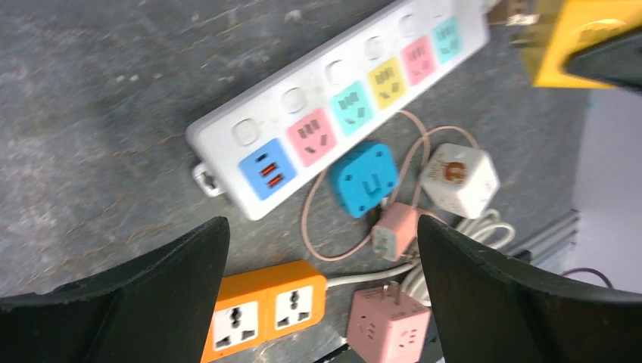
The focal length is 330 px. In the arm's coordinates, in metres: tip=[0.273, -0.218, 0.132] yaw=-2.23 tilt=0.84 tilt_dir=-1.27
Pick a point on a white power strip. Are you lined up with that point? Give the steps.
White power strip: pixel (266, 141)
Spot straight below the gripper: (249, 184)
Offset right in the picture ≈ 0.014 m
Offset up in the picture ≈ 0.030 m
Picture right, in the arm's axes = (cos(yaw), sin(yaw)) = (cos(-2.23), sin(-2.23)) = (-0.612, -0.790)
Picture up, in the arm's axes = (-sin(yaw), cos(yaw)) = (0.790, -0.612)
Move = offset right × picture right + offset up × picture up = 0.014 × (-0.612, -0.790) + 0.030 × (0.790, -0.612) = (0.015, -0.029) m
New position = tip + move = (0.273, -0.218) + (0.015, -0.029) = (0.288, -0.247) m
Distance to move = √(0.015² + (-0.029)²) = 0.033 m
Lined up (within 0.02 m)? 0.033 ≥ 0.02, so no
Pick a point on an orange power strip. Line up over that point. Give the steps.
Orange power strip: pixel (270, 302)
Spot straight below the gripper: (249, 184)
Offset right in the picture ≈ 0.012 m
Offset up in the picture ≈ -0.097 m
Picture right, in the arm's axes = (cos(yaw), sin(yaw)) = (cos(-2.23), sin(-2.23)) = (-0.612, -0.790)
Picture up, in the arm's axes = (-sin(yaw), cos(yaw)) = (0.790, -0.612)
Move = offset right × picture right + offset up × picture up = 0.012 × (-0.612, -0.790) + (-0.097) × (0.790, -0.612) = (-0.084, 0.050) m
New position = tip + move = (0.273, -0.218) + (-0.084, 0.050) = (0.189, -0.168) m
Distance to move = √((-0.084)² + 0.050²) = 0.098 m
Lined up before moving (within 0.02 m)? 0.098 ≥ 0.02, so no
